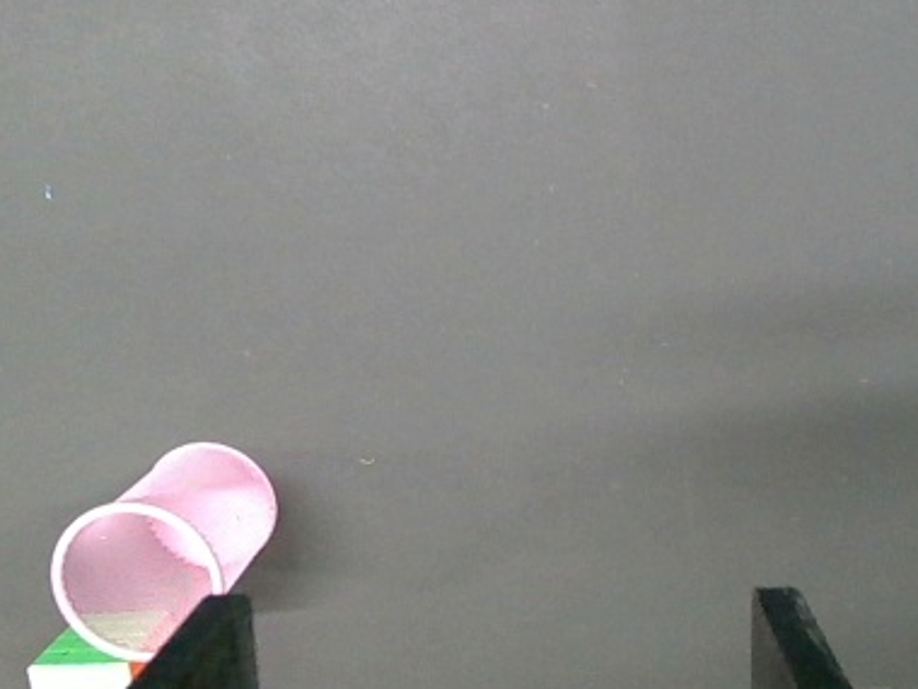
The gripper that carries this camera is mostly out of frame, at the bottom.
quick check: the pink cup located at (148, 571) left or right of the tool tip It's left for the pink cup located at (148, 571).
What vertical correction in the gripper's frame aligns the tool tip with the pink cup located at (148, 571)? The gripper should go 12.3 centimeters down.
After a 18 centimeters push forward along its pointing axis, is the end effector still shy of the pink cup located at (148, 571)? yes
